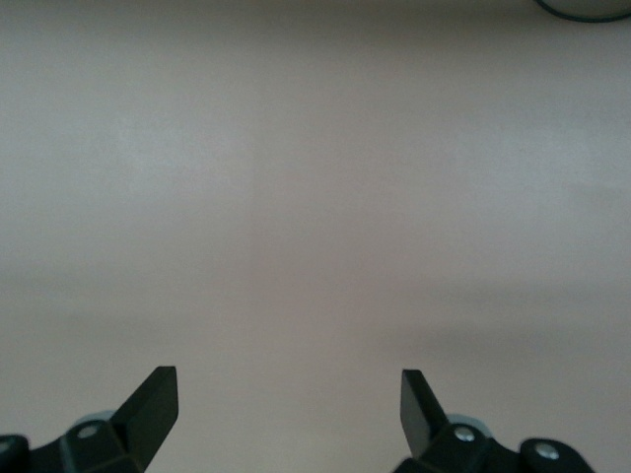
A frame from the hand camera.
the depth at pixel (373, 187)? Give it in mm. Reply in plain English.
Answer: The estimated depth of pixel (373, 187) from the camera is 558 mm.
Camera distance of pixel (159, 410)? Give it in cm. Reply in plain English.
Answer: In camera coordinates, pixel (159, 410) has a depth of 13.3 cm.
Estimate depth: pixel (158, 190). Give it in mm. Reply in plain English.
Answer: From the lens, pixel (158, 190) is about 565 mm away.
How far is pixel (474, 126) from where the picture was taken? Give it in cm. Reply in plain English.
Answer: The range from the camera to pixel (474, 126) is 54.7 cm.
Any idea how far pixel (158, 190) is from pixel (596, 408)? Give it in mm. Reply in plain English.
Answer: Straight-line distance, pixel (158, 190) to pixel (596, 408): 745 mm.
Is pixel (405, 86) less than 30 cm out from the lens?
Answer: No.
